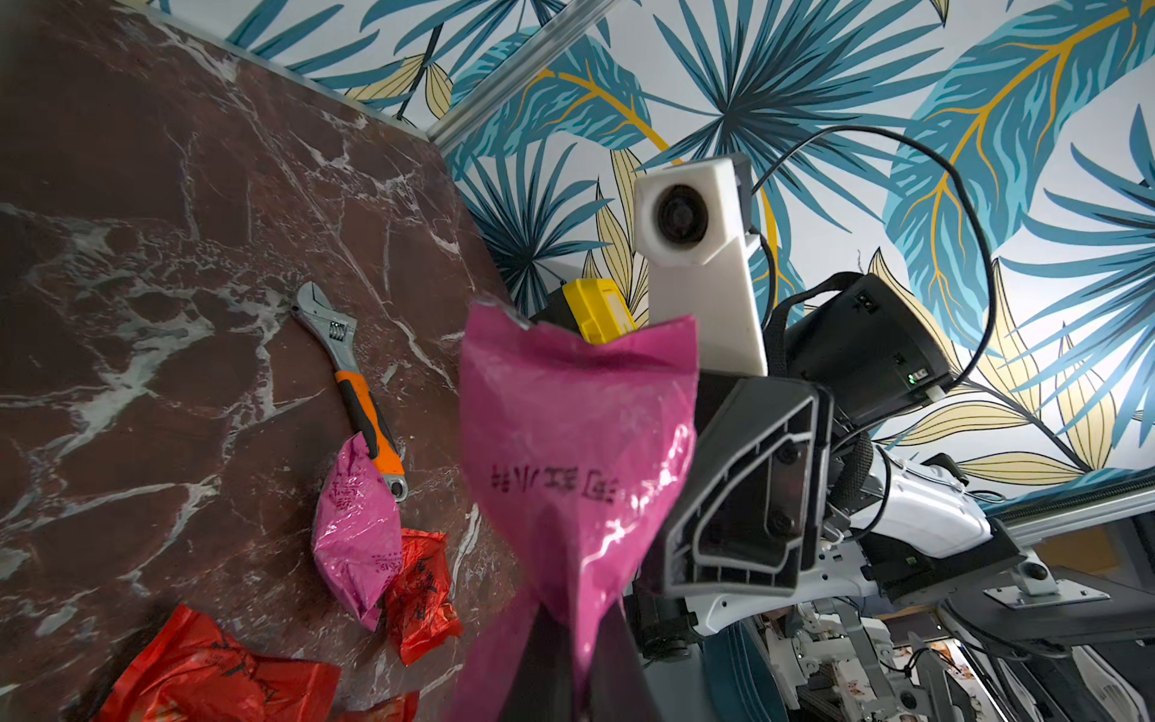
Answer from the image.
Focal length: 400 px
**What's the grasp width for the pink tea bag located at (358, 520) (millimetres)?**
61

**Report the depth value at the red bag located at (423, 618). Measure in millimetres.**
309

